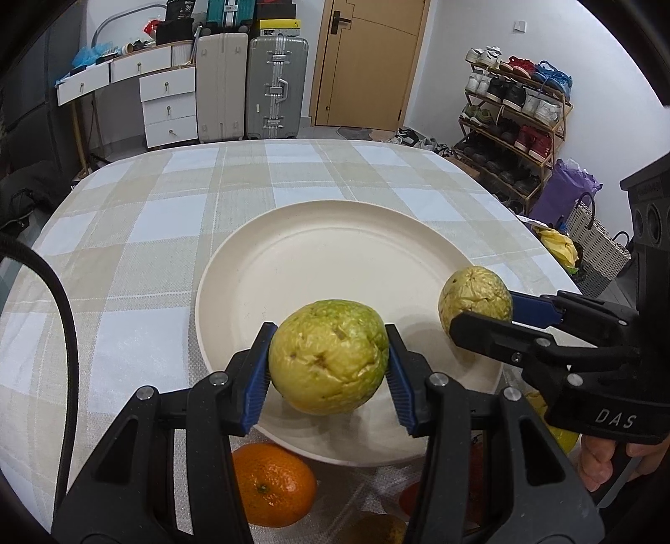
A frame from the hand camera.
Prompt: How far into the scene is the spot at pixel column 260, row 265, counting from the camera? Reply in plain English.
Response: Close to 17.3 centimetres.

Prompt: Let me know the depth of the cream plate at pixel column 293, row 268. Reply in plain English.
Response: Roughly 18.1 centimetres.

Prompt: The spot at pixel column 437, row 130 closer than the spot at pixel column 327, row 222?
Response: No.

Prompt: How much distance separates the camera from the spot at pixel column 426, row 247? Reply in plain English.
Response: It's 20.7 centimetres away.

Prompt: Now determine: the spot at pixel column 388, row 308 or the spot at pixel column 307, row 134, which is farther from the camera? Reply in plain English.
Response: The spot at pixel column 307, row 134 is more distant.

